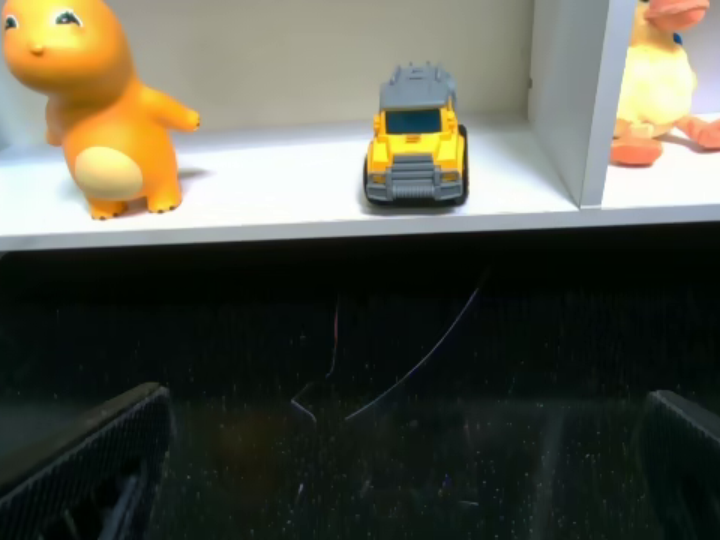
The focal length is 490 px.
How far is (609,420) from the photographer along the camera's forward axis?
0.879 ft

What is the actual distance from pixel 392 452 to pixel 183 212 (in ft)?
0.673

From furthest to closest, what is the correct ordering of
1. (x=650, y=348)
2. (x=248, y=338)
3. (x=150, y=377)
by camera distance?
(x=248, y=338), (x=150, y=377), (x=650, y=348)

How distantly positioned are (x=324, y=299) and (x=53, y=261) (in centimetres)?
29.9

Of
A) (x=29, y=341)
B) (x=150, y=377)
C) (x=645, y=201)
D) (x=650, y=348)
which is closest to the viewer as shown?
(x=645, y=201)

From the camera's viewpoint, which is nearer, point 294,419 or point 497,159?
point 294,419

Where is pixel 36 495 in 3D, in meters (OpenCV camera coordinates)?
(-0.044, 0.031, 0.067)

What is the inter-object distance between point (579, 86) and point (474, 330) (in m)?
0.170

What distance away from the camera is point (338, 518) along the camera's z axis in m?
0.239

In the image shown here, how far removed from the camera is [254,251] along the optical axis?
47.3 centimetres

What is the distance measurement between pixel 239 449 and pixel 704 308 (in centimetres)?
32.9

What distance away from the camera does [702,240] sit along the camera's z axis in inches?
16.08

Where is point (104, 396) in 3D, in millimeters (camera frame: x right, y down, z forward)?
(-171, 85, 328)

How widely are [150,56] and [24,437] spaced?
0.334 meters

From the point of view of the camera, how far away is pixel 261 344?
35.6 centimetres

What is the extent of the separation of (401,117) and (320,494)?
0.687 ft

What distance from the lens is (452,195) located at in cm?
27.5

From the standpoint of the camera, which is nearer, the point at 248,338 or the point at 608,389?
the point at 608,389

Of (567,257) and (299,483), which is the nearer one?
(299,483)

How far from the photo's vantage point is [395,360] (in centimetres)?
32.7

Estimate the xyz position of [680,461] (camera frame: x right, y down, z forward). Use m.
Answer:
(0.055, 0.033, 0.081)

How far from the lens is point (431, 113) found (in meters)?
0.275

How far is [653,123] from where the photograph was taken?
32.3 centimetres
